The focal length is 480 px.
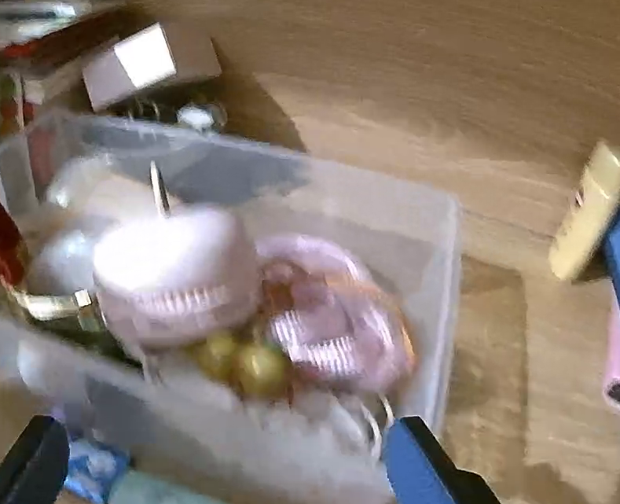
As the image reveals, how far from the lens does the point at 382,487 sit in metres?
0.137

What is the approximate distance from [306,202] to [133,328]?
0.142 meters

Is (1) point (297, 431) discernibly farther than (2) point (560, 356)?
No

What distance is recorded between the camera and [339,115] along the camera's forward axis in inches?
13.89

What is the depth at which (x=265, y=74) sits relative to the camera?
34.7 centimetres

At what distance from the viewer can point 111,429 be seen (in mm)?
177

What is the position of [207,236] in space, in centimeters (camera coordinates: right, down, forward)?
(-3.3, -0.5, 15.7)

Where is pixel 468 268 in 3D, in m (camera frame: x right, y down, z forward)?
(0.109, 0.009, 0.321)

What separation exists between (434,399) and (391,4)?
25.7cm

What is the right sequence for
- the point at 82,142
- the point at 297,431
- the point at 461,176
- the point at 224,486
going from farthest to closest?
the point at 461,176
the point at 82,142
the point at 224,486
the point at 297,431

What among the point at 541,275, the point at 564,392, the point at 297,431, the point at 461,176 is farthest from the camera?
the point at 461,176

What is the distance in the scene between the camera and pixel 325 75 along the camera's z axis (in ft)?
1.108

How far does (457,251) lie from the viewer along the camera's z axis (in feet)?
0.691

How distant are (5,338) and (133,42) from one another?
8.31 inches

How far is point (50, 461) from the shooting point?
8.4cm

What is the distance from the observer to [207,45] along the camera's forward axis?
0.332 m

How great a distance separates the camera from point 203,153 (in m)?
0.269

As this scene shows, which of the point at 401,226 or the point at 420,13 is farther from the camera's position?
the point at 420,13

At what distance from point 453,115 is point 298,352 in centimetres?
23.9

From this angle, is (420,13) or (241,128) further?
(241,128)

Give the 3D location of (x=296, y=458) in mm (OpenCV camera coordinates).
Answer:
(-3, 63, 139)

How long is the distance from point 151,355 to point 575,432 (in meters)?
0.226

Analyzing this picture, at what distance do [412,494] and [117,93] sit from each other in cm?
29.7
